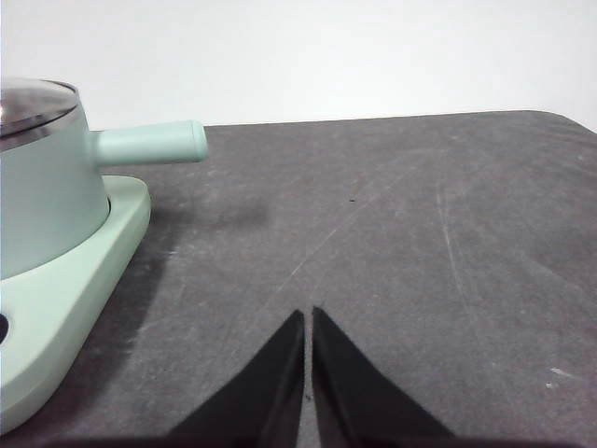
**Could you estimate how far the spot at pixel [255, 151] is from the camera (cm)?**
Its depth is about 60.1 centimetres.

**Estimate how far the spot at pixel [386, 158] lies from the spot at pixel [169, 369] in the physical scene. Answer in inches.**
My estimate is 15.6 inches.

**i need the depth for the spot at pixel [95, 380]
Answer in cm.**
Estimated at 26.5 centimetres.

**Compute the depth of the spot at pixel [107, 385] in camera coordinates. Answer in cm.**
26.1 centimetres, roughly.

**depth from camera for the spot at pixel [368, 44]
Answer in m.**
That's 0.657 metres.

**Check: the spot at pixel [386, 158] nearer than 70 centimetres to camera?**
Yes

